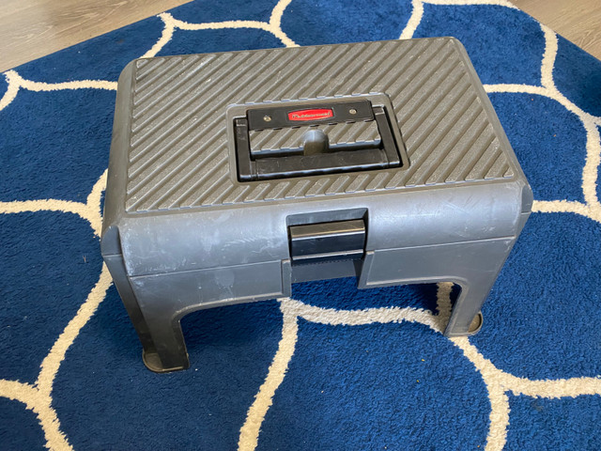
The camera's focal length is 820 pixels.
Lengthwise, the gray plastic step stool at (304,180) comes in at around 39.7 centimeters.
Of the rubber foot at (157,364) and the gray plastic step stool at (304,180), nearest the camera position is the gray plastic step stool.
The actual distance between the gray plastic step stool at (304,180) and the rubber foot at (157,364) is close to 28.0 centimeters.
